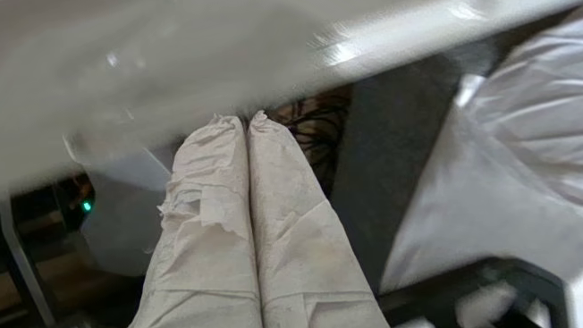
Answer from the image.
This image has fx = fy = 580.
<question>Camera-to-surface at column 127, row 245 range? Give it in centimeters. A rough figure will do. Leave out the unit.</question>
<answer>75</answer>
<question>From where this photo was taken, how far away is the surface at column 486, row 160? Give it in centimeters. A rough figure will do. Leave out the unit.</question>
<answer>70</answer>
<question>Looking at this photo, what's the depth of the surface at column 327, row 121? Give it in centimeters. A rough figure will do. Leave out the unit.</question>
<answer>111</answer>
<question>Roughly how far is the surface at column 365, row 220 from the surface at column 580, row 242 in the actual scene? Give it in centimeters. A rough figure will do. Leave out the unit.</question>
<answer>42</answer>
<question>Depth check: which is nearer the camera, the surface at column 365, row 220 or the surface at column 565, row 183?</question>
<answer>surface at column 565, row 183</answer>
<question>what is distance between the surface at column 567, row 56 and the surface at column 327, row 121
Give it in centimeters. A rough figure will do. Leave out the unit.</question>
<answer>47</answer>
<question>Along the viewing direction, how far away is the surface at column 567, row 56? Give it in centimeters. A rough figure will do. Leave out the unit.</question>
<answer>71</answer>
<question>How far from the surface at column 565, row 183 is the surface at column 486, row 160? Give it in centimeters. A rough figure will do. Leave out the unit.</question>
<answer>8</answer>
